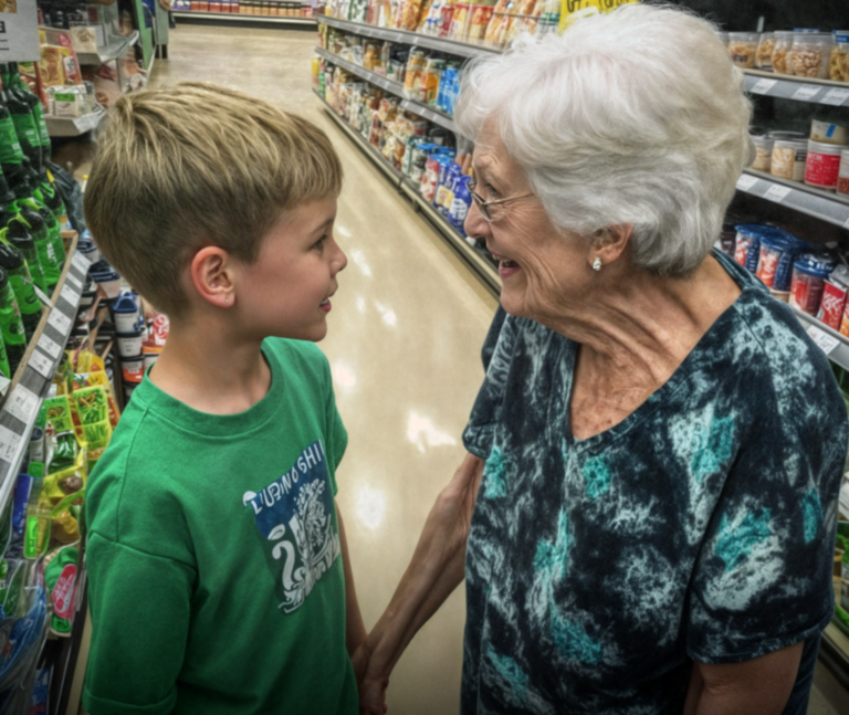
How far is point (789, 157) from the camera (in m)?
2.357
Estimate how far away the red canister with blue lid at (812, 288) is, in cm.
231.1
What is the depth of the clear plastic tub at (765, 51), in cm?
243.0
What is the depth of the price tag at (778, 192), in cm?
231.3
